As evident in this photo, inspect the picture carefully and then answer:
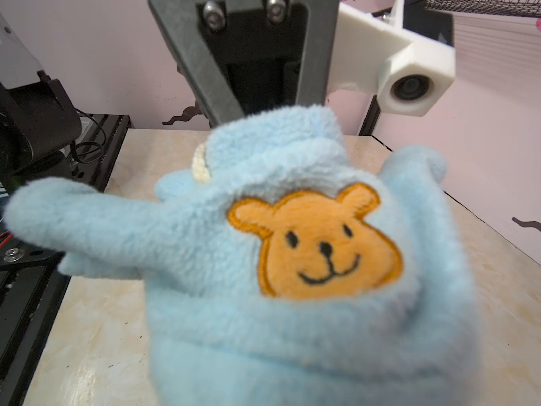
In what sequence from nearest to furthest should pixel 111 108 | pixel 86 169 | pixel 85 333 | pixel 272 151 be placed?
pixel 272 151, pixel 85 333, pixel 86 169, pixel 111 108

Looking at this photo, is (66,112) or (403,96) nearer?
(403,96)

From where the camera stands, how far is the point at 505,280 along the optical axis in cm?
35.2

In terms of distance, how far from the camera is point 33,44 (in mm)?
459

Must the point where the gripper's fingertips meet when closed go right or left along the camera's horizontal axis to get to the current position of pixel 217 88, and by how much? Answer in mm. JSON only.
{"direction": "left", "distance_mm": 21}

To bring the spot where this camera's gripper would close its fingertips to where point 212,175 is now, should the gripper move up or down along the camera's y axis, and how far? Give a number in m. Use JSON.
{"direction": "up", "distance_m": 0.054}

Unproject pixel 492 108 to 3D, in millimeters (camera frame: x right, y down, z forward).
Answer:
(490, -195, 469)

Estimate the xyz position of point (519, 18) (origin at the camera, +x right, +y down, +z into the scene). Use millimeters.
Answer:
(502, -347, 418)

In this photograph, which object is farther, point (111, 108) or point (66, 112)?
point (111, 108)

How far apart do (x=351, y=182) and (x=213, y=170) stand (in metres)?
0.04

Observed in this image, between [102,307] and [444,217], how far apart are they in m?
0.30

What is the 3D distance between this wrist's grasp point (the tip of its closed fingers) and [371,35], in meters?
0.13

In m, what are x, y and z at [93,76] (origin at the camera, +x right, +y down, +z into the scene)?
(-0.391, -0.262, 0.513)

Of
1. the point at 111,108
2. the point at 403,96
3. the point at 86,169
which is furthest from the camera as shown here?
the point at 111,108

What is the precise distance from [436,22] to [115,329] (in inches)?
13.11

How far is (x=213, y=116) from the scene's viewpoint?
0.239ft

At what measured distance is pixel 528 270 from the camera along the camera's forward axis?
0.38 meters

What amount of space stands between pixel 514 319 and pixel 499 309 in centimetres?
1.7

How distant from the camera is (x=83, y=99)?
0.54m

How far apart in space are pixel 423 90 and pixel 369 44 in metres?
0.04

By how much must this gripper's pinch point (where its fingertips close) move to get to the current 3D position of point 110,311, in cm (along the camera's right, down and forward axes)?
(-16.5, 5.6, 14.7)

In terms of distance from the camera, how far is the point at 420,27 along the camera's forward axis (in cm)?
10.9

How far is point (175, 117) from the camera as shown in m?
0.61

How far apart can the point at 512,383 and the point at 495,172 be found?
1.336 ft

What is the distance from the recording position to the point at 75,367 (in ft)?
0.68

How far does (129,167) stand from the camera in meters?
0.42

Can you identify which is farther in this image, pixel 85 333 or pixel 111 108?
pixel 111 108
